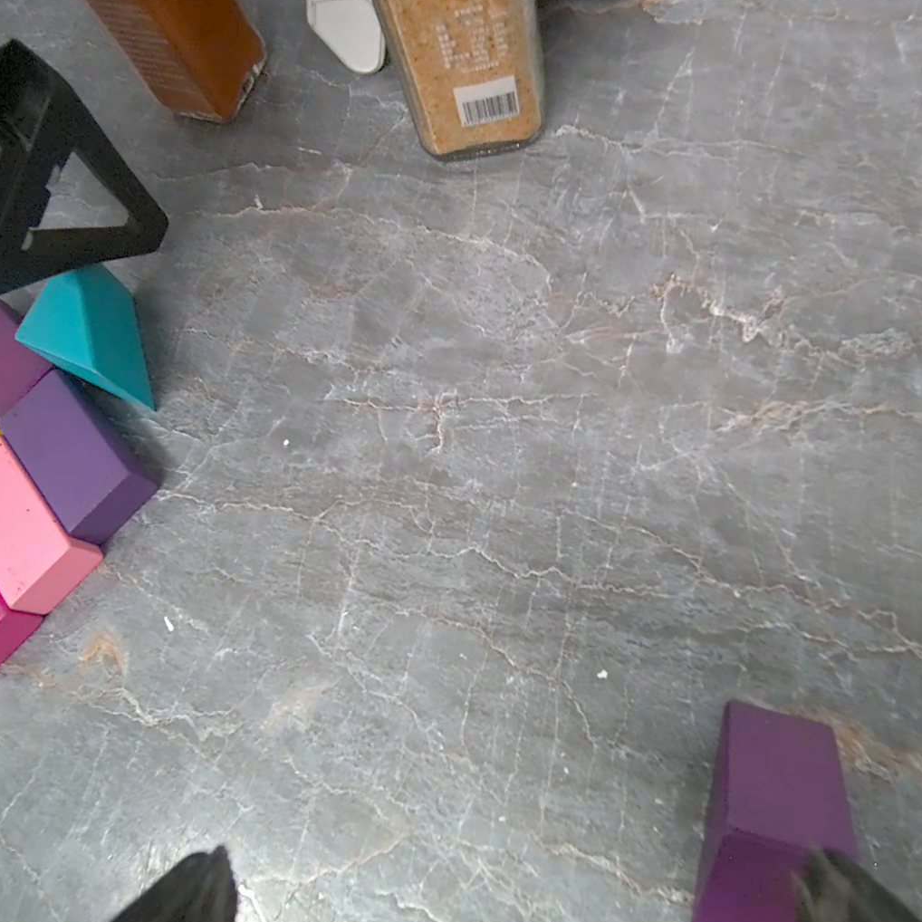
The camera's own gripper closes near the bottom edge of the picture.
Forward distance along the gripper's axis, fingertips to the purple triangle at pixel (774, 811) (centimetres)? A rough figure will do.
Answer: About 4 centimetres
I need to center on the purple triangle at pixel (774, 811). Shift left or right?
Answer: Right
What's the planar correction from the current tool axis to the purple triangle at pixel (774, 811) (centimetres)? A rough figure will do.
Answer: Right 6 centimetres, then down 3 centimetres
